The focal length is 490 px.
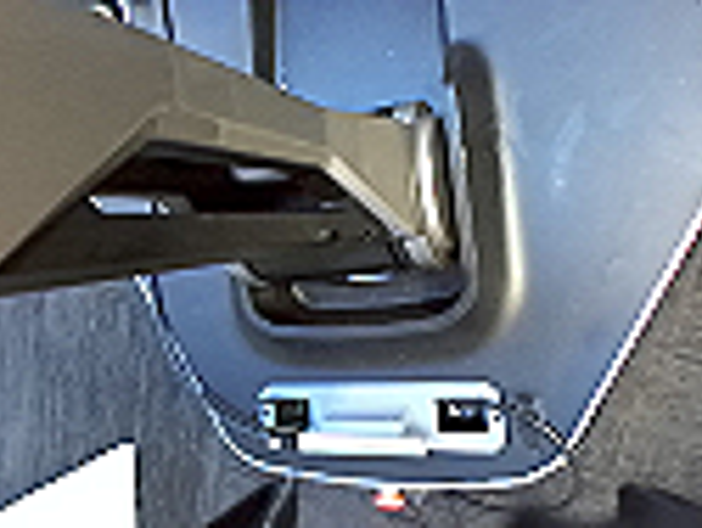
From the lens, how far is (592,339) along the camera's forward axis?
36.6 centimetres

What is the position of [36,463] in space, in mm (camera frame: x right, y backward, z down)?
(-766, -1223, 488)

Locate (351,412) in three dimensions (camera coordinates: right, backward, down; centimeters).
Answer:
(0.1, -44.2, 13.4)

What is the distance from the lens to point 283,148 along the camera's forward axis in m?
0.228

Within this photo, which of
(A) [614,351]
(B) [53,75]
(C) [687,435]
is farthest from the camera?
(C) [687,435]

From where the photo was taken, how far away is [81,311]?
3.536ft

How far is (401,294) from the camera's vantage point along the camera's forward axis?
1.507 ft

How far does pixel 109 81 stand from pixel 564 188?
1.093 feet

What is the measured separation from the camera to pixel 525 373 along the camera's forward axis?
15.19 inches

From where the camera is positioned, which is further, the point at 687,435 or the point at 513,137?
the point at 687,435

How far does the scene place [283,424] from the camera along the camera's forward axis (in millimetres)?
469

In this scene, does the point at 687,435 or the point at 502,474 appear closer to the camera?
the point at 502,474

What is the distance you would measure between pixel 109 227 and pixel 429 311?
11.97 inches

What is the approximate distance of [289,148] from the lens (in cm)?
23.2

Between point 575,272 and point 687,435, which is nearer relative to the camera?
point 575,272

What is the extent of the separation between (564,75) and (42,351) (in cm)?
121.7

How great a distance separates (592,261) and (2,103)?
1.206ft

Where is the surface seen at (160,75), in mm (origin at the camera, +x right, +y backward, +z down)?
(-61, -162, -61)

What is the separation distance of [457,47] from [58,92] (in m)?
0.358

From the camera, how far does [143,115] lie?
15.4 cm

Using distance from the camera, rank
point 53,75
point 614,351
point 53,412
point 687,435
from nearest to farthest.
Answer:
point 53,75 → point 614,351 → point 687,435 → point 53,412

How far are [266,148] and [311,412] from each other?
1.003 ft

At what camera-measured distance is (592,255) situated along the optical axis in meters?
0.368
